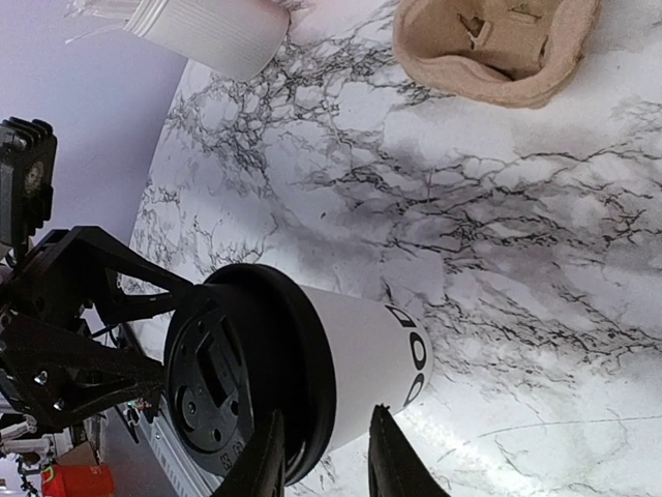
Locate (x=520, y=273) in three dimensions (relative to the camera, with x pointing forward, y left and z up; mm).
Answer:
(160, -99, -14)

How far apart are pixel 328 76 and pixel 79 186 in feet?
1.679

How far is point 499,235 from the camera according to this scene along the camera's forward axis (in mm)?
171

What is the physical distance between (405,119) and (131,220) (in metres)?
0.582

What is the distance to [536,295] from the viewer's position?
0.152 metres

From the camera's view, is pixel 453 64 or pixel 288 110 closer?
pixel 453 64

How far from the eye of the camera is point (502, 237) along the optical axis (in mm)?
169

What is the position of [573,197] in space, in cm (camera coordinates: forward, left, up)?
(14.5, -12.3, 2.4)

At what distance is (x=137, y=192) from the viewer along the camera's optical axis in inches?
24.08

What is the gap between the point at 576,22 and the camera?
0.101 metres

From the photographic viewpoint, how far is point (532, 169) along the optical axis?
0.531 feet

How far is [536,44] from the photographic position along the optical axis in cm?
14.9

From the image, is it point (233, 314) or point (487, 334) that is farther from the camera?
point (487, 334)

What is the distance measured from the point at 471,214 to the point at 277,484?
161 mm

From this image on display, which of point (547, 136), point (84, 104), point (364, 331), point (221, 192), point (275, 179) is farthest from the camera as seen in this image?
point (84, 104)

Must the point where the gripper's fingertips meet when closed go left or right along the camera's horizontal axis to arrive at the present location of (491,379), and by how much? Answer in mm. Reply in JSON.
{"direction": "right", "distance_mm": 85}

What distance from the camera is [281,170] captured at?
0.303 meters

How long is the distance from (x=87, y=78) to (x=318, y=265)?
55.6cm

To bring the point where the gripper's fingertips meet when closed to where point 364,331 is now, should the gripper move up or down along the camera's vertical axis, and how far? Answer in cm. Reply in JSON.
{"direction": "up", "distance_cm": 2.0}

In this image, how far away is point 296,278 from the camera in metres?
0.269

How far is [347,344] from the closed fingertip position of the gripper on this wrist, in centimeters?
3.0

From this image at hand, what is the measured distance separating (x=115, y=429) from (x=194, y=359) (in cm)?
66.5

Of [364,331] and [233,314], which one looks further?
[364,331]

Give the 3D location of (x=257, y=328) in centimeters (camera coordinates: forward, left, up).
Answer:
(10.4, 2.0, -2.5)

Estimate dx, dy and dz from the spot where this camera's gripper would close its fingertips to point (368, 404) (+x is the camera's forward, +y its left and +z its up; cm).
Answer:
(2.6, -1.6, -0.6)

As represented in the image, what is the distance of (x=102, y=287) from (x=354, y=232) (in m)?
0.167

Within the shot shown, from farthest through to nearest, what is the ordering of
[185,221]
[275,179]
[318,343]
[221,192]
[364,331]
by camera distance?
[185,221], [221,192], [275,179], [364,331], [318,343]
